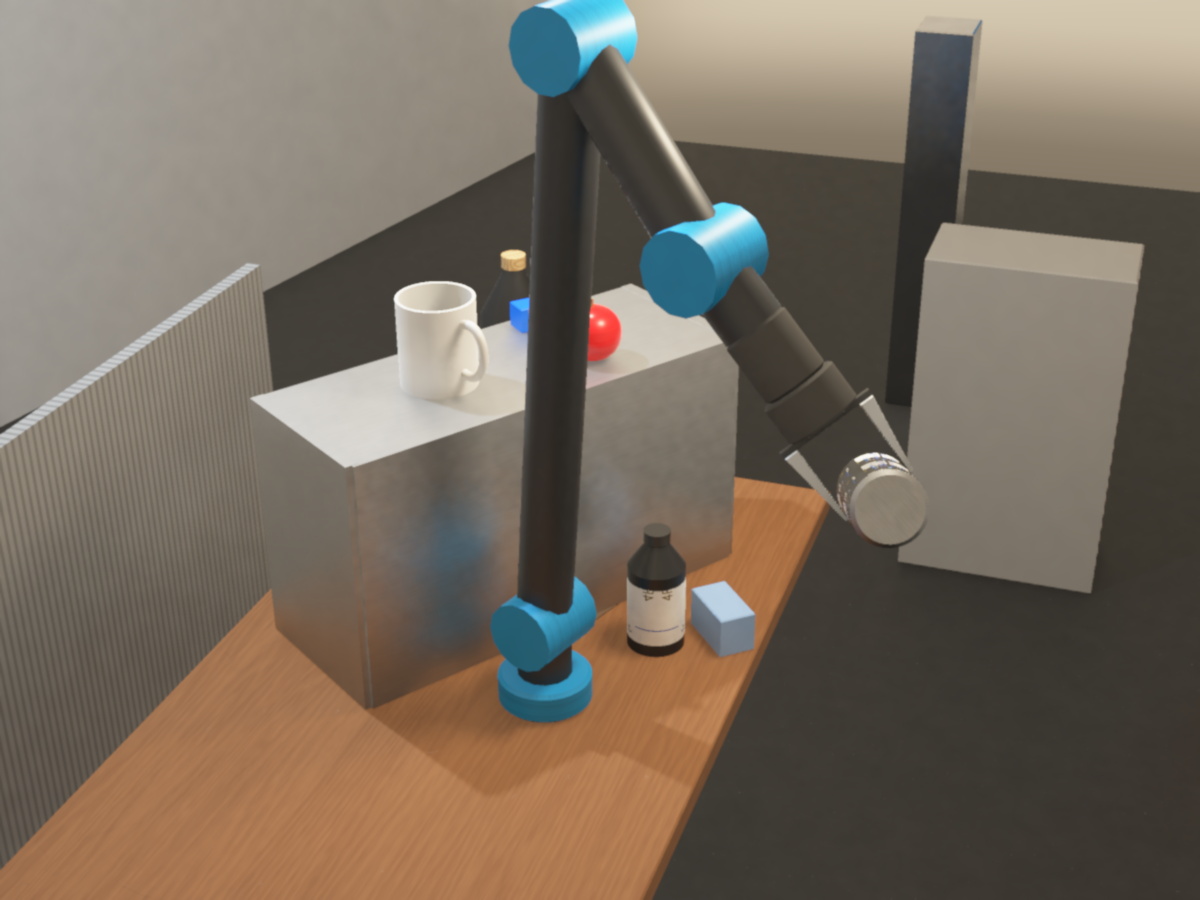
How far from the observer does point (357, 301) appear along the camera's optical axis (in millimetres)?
5247

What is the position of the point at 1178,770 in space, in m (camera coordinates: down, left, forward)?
(0.603, -1.089, 3.197)

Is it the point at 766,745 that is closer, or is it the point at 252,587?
the point at 252,587

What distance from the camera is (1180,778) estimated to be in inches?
125.04

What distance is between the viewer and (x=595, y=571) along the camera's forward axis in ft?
6.340

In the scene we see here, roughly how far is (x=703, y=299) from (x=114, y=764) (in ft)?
2.597

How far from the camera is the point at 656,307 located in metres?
2.016

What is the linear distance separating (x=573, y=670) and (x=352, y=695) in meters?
0.238

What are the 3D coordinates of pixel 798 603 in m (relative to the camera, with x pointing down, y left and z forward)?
(0.336, -0.434, 3.715)

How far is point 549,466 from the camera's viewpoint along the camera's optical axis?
1.646 metres

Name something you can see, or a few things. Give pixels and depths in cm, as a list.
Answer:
- can (883, 500): 139.7 cm
- mug (439, 340): 176.6 cm

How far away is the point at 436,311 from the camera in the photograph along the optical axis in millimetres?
1753

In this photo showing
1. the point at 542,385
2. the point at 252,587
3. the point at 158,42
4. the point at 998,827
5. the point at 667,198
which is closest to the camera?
the point at 667,198

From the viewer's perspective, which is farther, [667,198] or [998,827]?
[998,827]

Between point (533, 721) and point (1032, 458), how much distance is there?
6.999 feet

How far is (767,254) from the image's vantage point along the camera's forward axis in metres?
1.450

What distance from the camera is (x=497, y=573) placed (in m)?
1.838

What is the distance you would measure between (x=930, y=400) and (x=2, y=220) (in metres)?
2.389
